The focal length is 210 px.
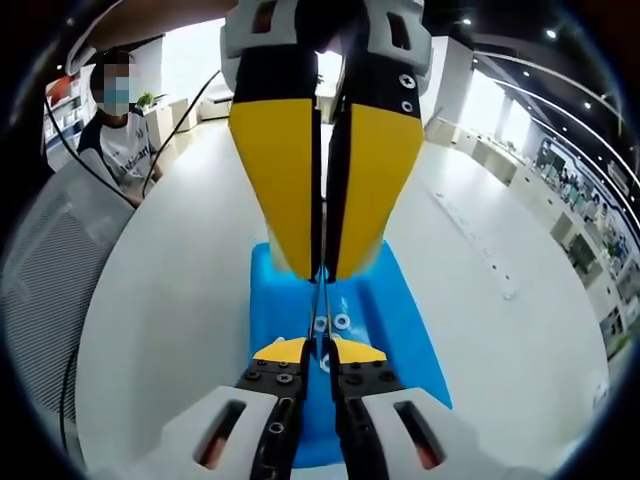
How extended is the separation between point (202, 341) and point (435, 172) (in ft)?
2.036

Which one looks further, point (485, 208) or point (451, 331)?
point (485, 208)

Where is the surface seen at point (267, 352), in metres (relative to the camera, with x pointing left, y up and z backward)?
(0.025, -0.050, -0.087)

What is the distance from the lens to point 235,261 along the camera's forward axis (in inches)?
8.72

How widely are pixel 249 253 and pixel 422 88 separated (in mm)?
225

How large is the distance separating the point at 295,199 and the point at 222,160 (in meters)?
0.454

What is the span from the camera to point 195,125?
3.245 meters

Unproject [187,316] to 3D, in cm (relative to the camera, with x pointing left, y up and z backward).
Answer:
(13.0, -6.9, -16.6)

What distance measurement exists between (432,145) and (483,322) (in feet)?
2.741

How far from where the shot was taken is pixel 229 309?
0.181 metres

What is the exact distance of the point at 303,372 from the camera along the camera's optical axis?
77mm

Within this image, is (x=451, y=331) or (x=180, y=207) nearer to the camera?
(x=451, y=331)

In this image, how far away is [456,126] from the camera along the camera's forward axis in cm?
250.9

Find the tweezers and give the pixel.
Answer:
[328,316]

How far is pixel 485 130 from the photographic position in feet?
8.984

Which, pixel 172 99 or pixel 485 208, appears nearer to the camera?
pixel 485 208

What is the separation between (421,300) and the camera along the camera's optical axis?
0.693ft

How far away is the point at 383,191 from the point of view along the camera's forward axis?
0.051 m
